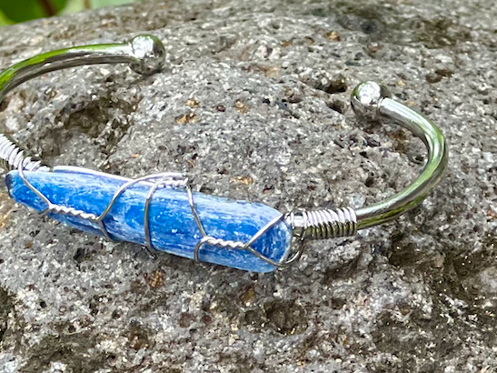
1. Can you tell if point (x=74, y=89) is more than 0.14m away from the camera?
yes
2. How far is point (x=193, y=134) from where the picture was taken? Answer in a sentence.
It's about 0.184m away.
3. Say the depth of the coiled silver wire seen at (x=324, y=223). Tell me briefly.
0.168m, roughly.
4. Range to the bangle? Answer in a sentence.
The camera is 0.173m from the bangle.
